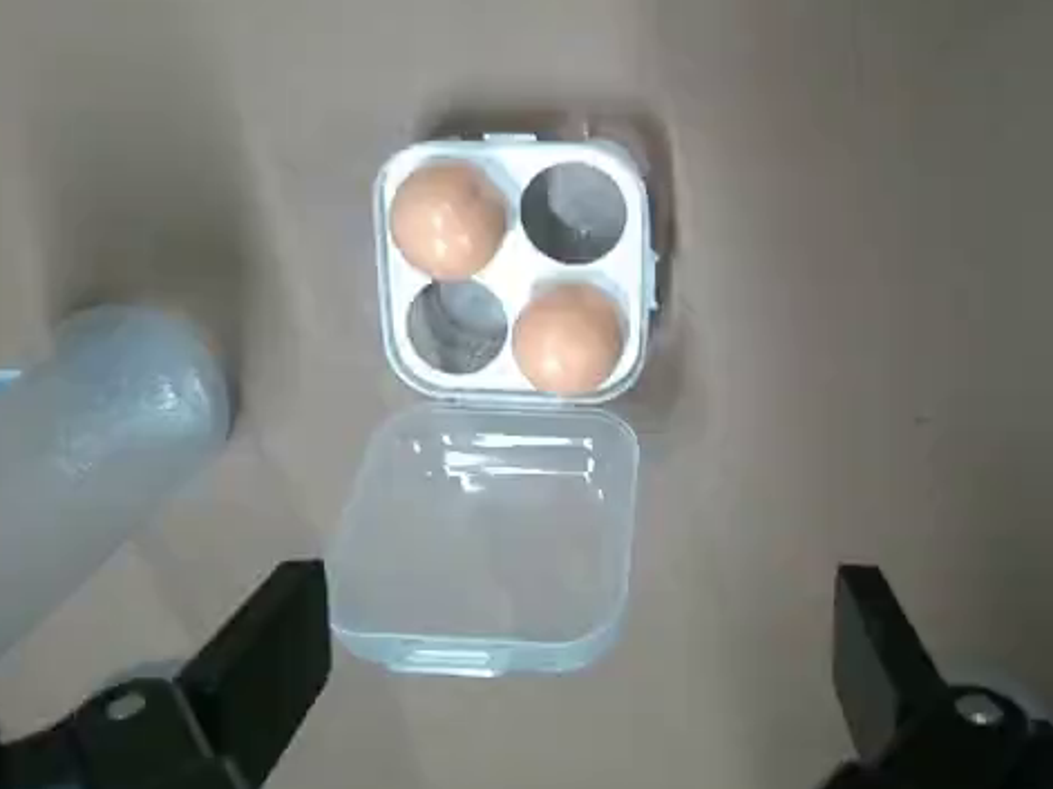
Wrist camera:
depth from camera for the egg box
A rough figure will do. Answer in a sentence.
Answer:
The egg box appears at a camera distance of 34 cm.
To grasp the egg box, what opening width is needed? A rough figure will do. Answer in a sentence.
Answer:
The true width of the egg box is 11 cm.
